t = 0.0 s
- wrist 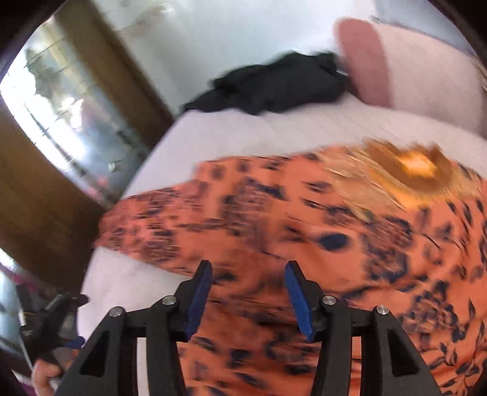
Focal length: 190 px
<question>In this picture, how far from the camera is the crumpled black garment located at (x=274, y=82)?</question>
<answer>Roughly 31.3 cm.</answer>
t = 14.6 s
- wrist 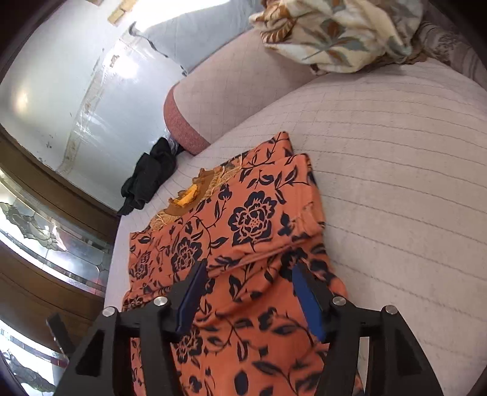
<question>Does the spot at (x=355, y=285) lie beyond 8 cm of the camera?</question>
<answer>Yes</answer>
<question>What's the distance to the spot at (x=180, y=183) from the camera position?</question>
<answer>Estimated at 48.3 cm.</answer>
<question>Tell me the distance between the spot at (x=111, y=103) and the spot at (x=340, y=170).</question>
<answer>94.4 cm</answer>
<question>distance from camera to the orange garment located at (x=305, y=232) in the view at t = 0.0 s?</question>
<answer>The camera is 19.0 cm from the orange garment located at (x=305, y=232) in the view at t = 0.0 s.</answer>
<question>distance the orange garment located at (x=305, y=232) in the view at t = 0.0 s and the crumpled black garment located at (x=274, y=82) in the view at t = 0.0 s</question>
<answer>The distance is about 31.5 cm.</answer>
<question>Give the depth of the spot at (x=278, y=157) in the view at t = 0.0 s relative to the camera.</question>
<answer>I'd estimate 26.8 cm.</answer>
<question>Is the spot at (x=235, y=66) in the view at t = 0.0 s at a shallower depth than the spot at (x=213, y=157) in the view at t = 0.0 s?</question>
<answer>No</answer>
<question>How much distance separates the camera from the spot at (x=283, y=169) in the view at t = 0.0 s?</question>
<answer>Close to 24.8 cm.</answer>
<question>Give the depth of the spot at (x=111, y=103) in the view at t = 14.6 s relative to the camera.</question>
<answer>Maybe 57.1 cm.</answer>
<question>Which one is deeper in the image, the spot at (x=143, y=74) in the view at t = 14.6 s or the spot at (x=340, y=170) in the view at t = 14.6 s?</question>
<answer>The spot at (x=143, y=74) in the view at t = 14.6 s is the farther one.</answer>
